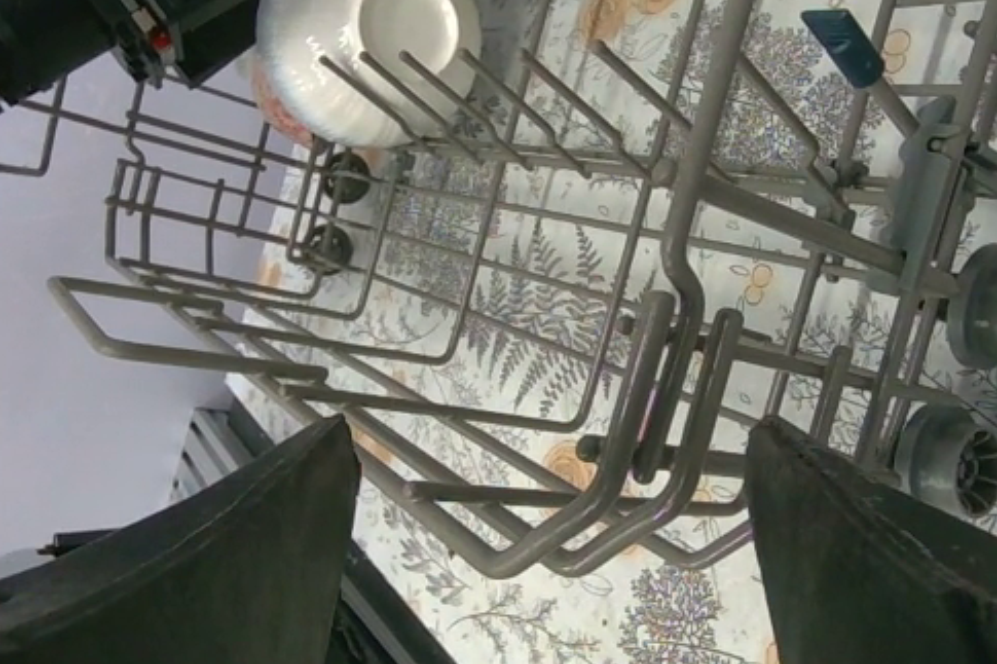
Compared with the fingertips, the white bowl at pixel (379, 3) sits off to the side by 8.3 cm left.
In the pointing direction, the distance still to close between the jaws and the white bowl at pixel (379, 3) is 30.7 cm.
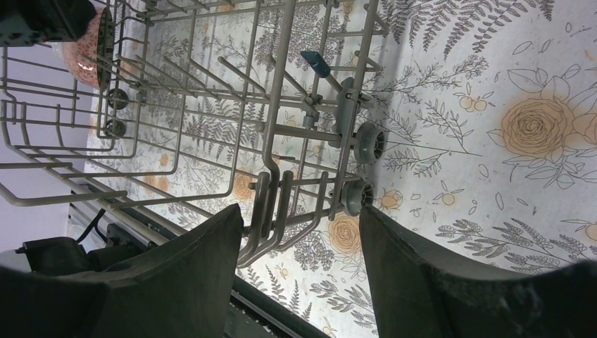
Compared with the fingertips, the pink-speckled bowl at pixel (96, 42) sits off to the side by 26.2 cm left.
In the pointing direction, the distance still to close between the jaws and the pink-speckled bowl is 29.3 cm.
